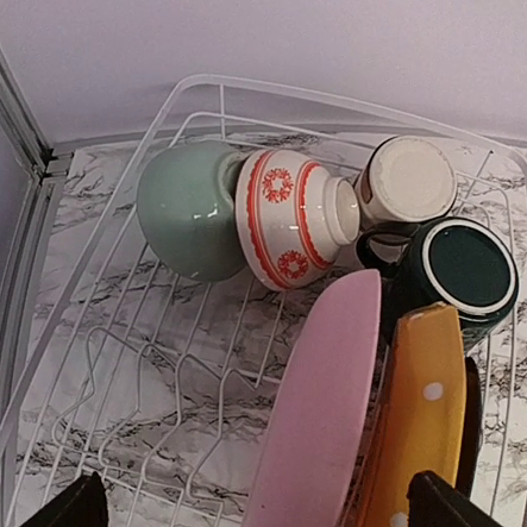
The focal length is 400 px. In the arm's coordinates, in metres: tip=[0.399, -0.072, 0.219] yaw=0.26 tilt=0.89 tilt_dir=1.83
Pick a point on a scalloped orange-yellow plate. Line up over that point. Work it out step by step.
Scalloped orange-yellow plate: pixel (418, 431)
Where the gripper would land: (256, 497)
Gap right in the image ≈ 0.053 m
Gap up in the image ≈ 0.018 m
Image right, in the arm's axes = (cos(yaw), sin(yaw)) = (cos(0.26), sin(0.26)) = (0.966, 0.257)
Image up, in the arm's axes = (-sin(yaw), cos(yaw)) = (-0.257, 0.966)
Move = gap right * image right + gap up * image up = 0.053 * (0.966, 0.257) + 0.018 * (-0.257, 0.966) = (0.047, 0.031) m
New position = tip + move = (0.399, -0.072) + (0.047, 0.031) = (0.446, -0.041) m
Length of the move = sqrt(0.047^2 + 0.031^2) = 0.056 m
Lined up before moving (within 0.02 m)? 0.056 >= 0.02, so no
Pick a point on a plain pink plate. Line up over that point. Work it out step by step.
Plain pink plate: pixel (301, 482)
Where the gripper would land: (256, 497)
Gap right in the image ≈ 0.014 m
Gap up in the image ≈ 0.005 m
Image right, in the arm's axes = (cos(yaw), sin(yaw)) = (cos(0.26), sin(0.26)) = (0.966, 0.257)
Image up, in the arm's axes = (-sin(yaw), cos(yaw)) = (-0.257, 0.966)
Move = gap right * image right + gap up * image up = 0.014 * (0.966, 0.257) + 0.005 * (-0.257, 0.966) = (0.012, 0.008) m
New position = tip + move = (0.399, -0.072) + (0.012, 0.008) = (0.411, -0.064) m
Length of the move = sqrt(0.012^2 + 0.008^2) = 0.014 m
Lined up before moving (within 0.02 m)? 0.014 < 0.02, so yes
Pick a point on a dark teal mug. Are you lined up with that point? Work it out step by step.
Dark teal mug: pixel (455, 262)
Where the gripper would land: (256, 497)
Gap right in the image ≈ 0.129 m
Gap up in the image ≈ 0.127 m
Image right, in the arm's axes = (cos(yaw), sin(yaw)) = (cos(0.26), sin(0.26)) = (0.966, 0.257)
Image up, in the arm's axes = (-sin(yaw), cos(yaw)) = (-0.257, 0.966)
Move = gap right * image right + gap up * image up = 0.129 * (0.966, 0.257) + 0.127 * (-0.257, 0.966) = (0.092, 0.156) m
New position = tip + move = (0.399, -0.072) + (0.092, 0.156) = (0.491, 0.084) m
Length of the move = sqrt(0.092^2 + 0.156^2) = 0.181 m
Lined up (within 0.02 m)? 0.181 >= 0.02, so no
